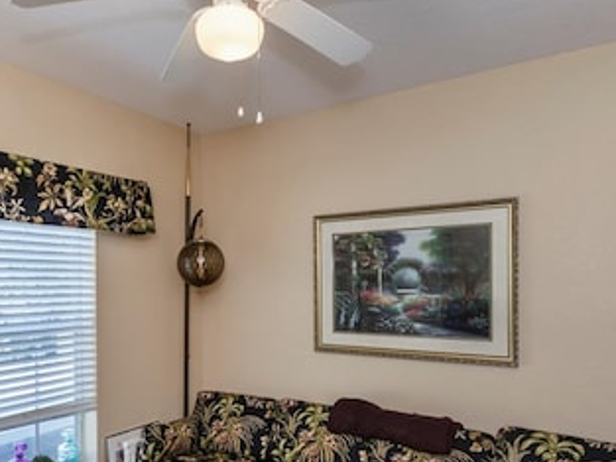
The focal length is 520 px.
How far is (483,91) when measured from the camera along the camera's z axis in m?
3.14

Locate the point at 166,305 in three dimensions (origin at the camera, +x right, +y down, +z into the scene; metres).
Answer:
(-1.00, 0.53, 3.50)

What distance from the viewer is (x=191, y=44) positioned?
7.41ft

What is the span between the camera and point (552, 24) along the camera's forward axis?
2666 millimetres

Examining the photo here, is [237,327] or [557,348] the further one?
[237,327]

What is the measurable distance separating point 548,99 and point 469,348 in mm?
1323

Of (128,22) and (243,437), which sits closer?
(128,22)

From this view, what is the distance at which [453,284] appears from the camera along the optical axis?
3.06 m

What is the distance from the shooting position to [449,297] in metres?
3.06

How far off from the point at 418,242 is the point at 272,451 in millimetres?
1483

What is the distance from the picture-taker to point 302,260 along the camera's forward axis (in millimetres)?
3522

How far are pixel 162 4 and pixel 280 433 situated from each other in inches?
92.2

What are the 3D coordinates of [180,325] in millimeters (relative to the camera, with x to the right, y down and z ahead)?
(-934, 685, 3614)

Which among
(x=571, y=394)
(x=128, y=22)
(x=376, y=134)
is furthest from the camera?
(x=376, y=134)

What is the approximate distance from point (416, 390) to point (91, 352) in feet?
6.33

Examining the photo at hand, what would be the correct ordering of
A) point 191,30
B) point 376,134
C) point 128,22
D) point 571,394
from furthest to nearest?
point 376,134, point 571,394, point 128,22, point 191,30

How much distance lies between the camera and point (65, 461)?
2.65 metres

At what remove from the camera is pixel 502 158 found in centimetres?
306

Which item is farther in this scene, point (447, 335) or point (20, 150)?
point (447, 335)

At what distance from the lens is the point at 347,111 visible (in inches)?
137

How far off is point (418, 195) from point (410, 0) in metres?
1.15

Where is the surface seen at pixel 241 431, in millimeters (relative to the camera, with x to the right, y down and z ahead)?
(-424, 1254, 3110)

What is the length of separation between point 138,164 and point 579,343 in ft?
8.75
